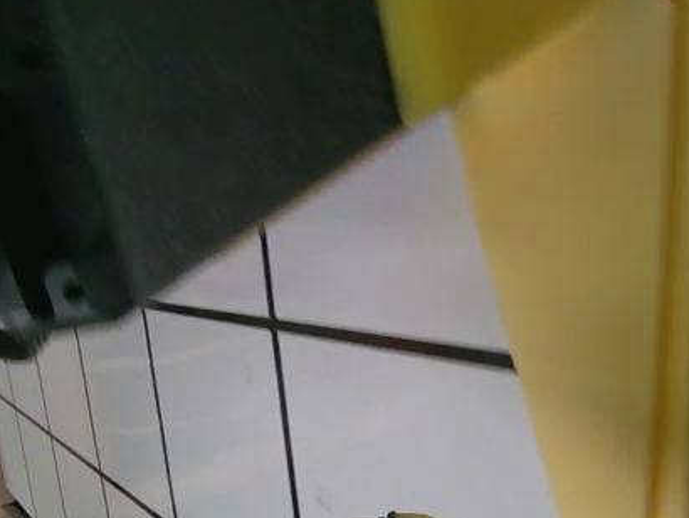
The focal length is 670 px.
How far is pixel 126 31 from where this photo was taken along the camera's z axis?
0.063 meters

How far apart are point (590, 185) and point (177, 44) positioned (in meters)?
0.072

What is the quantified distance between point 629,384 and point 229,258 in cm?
13.3

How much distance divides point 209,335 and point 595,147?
15.5 cm

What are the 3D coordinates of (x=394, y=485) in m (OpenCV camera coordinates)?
(0.012, 0.056, 0.159)

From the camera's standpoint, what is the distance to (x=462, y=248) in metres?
0.132

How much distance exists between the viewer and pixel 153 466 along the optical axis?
29.1 cm

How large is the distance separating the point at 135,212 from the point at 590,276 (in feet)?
0.246

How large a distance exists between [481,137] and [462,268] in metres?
0.026

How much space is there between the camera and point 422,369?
0.146m

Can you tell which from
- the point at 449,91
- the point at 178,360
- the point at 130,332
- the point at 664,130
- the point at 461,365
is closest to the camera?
the point at 449,91

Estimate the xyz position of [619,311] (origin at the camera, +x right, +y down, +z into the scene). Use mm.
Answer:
(45, 9, 106)

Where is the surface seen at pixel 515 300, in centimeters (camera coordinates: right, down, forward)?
(3.2, 0.8, 12.3)

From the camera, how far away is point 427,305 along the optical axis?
14.2 cm

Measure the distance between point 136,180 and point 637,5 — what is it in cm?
7.7

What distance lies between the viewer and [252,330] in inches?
8.01

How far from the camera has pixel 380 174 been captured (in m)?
0.148

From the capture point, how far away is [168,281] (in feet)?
0.230

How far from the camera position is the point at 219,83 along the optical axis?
6.3cm

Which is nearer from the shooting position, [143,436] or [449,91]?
[449,91]

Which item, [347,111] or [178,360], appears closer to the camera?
[347,111]

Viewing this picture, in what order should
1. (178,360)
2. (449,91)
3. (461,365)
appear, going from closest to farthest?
1. (449,91)
2. (461,365)
3. (178,360)

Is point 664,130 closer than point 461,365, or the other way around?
point 664,130
